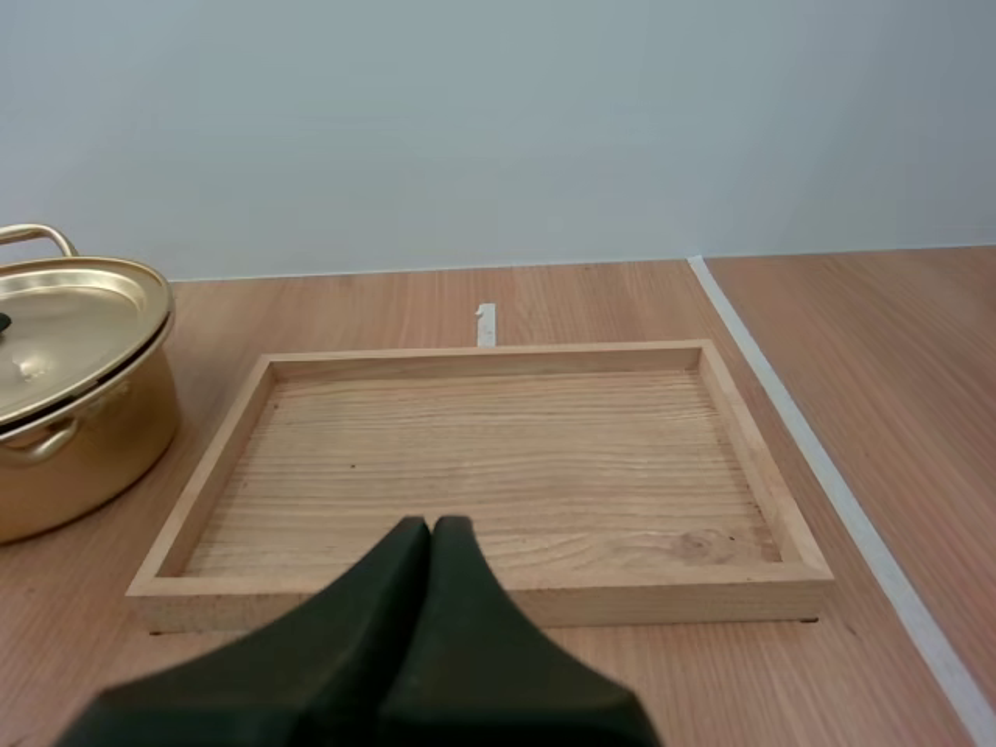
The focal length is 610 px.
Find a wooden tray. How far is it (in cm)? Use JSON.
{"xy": [613, 475], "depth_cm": 28.6}
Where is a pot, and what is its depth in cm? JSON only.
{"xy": [87, 392], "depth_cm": 25.3}
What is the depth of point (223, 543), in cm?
26.2
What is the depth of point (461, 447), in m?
0.305
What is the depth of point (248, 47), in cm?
38.8
